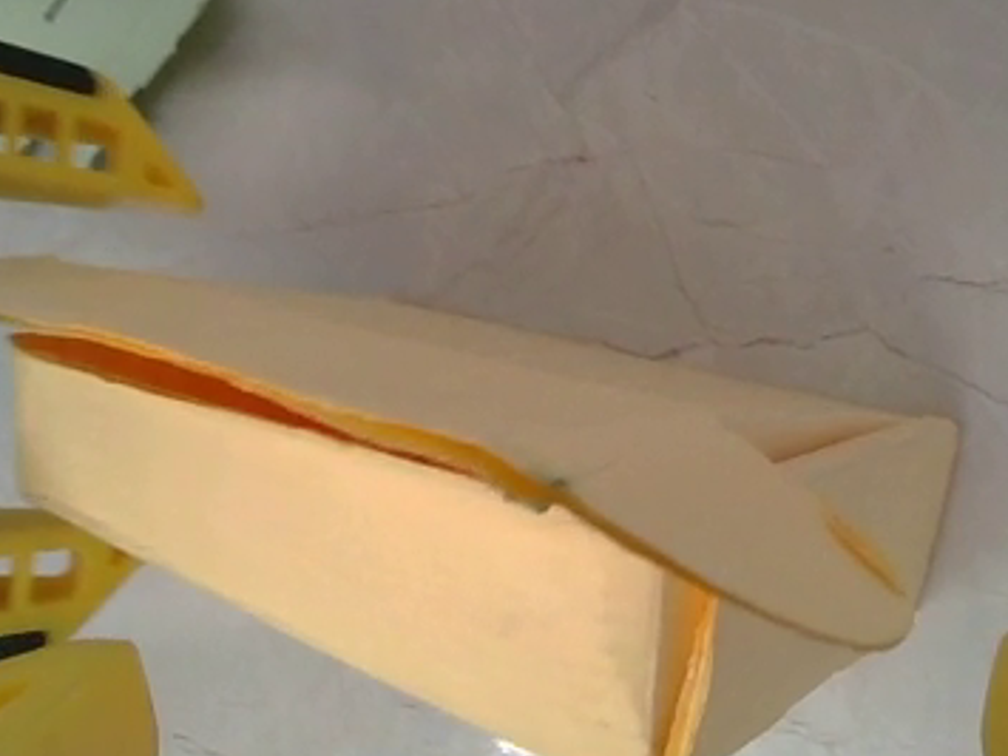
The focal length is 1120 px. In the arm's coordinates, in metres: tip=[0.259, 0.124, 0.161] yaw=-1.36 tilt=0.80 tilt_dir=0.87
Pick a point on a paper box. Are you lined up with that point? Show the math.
Paper box: at (708, 532)
Going straight down, the gripper lands at: (975, 543)
Gap right in the picture ≈ 0.003 m
Gap up in the picture ≈ 0.012 m
Picture right, in the arm's axes = (cos(yaw), sin(yaw)) = (cos(-1.36), sin(-1.36)) = (0.209, -0.978)
Picture up, in the arm's axes = (-sin(yaw), cos(yaw)) = (0.978, 0.209)
Move = gap right × picture right + gap up × picture up = 0.003 × (0.209, -0.978) + 0.012 × (0.978, 0.209) = (0.012, 0.000) m
New position = tip + move = (0.259, 0.124) + (0.012, 0.000) = (0.271, 0.124) m
Distance to move = √(0.012² + 0.000²) = 0.012 m
Lined up (within 0.02 m)? 0.012 < 0.02, so yes
